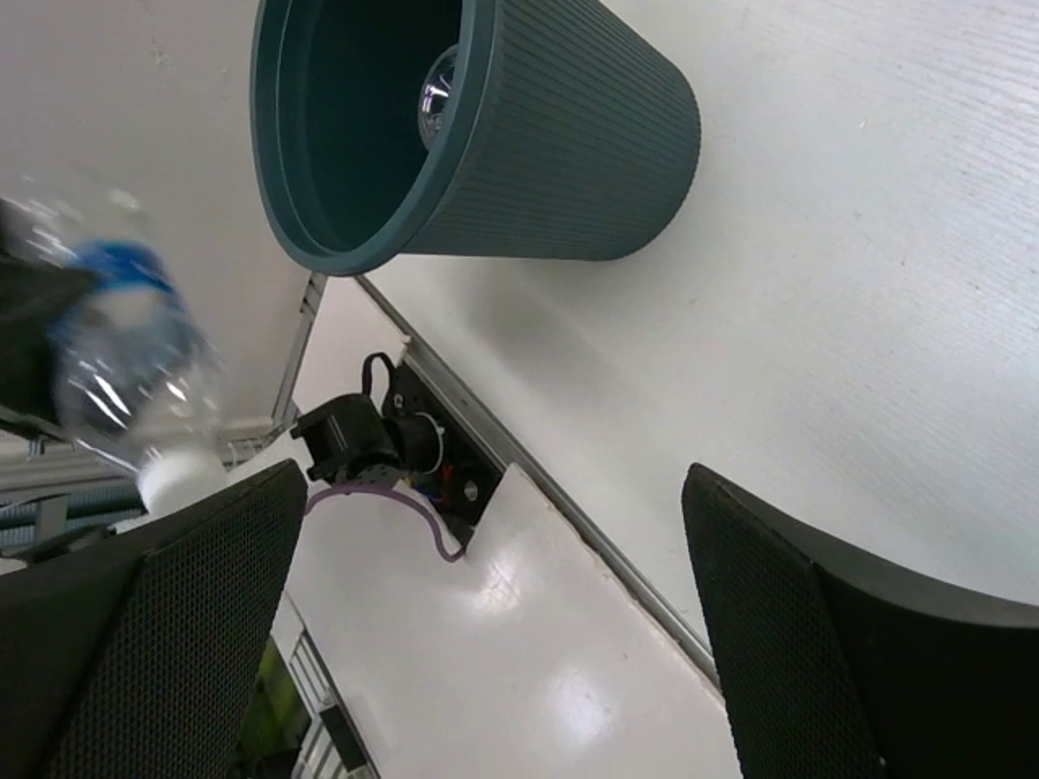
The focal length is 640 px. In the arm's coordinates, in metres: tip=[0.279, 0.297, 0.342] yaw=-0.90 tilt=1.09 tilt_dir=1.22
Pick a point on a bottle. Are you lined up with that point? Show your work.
Bottle: pixel (138, 374)
Where the gripper would land if it went straight down: (897, 416)
Offset right in the picture ~ -0.233 m
Offset up in the picture ~ 0.023 m
Picture right, in the arm's axes = (cos(yaw), sin(yaw)) = (cos(-0.90), sin(-0.90)) = (0.622, -0.783)
Picture up, in the arm's axes = (-sin(yaw), cos(yaw)) = (0.783, 0.622)
Move = offset right * picture right + offset up * picture up = -0.233 * (0.622, -0.783) + 0.023 * (0.783, 0.622) = (-0.127, 0.197) m
Target = tip + move = (0.279, 0.297) + (-0.127, 0.197) = (0.152, 0.494) m
Distance to move = sqrt((-0.127)**2 + 0.197**2) = 0.234 m
Lined up (within 0.02 m)? 0.234 >= 0.02, so no
